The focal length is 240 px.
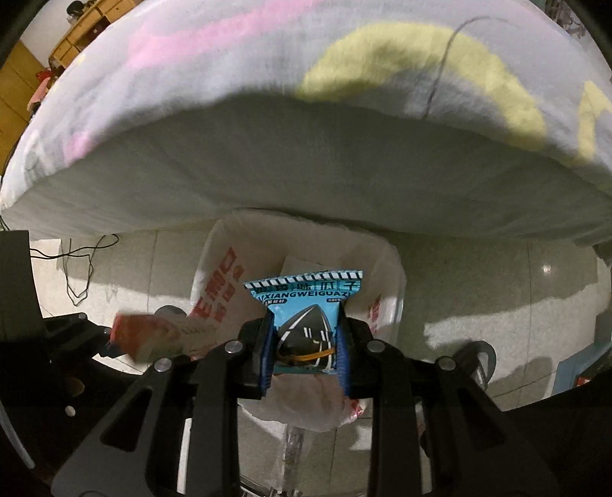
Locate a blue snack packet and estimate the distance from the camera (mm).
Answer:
[306, 306], 98 mm

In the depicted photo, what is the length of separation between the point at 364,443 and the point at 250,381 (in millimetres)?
520

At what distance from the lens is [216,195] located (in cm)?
18.3

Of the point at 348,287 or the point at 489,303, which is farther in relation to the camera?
the point at 489,303

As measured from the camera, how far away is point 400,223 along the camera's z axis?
0.226 m

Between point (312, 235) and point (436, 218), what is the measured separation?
0.143 meters

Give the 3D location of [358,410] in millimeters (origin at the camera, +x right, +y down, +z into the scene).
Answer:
(56, 173, 205)

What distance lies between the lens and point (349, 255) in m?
0.302

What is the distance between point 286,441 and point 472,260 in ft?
1.708

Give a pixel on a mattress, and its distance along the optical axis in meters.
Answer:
(306, 153), 0.106 meters

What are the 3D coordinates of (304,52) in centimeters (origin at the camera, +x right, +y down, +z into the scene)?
(0.0, -5.1, 4.6)

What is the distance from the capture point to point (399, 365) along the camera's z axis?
0.215 ft

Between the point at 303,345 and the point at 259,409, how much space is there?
193 mm

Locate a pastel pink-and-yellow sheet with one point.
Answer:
(383,57)

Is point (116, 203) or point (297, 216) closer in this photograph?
point (116, 203)

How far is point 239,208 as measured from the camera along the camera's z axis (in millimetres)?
256

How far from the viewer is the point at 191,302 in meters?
0.254

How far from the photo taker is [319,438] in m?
0.390

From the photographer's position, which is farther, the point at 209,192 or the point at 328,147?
the point at 209,192

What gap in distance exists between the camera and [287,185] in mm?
157
